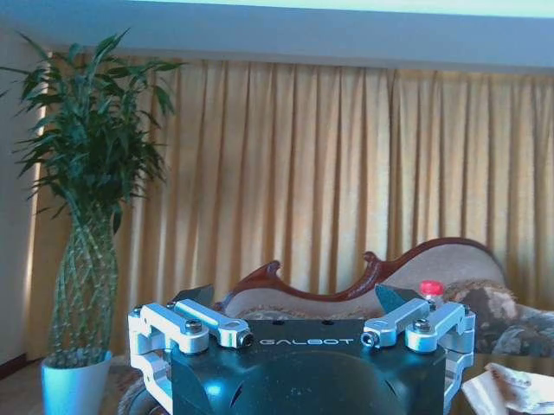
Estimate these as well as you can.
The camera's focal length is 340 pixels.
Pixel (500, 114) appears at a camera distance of 2.6m.
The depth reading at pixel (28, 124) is 2.4m.
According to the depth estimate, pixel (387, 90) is 2.6m from the camera.
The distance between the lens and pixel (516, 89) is 2.6m.
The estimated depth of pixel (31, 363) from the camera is 2.5m.
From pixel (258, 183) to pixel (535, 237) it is 2.1m.
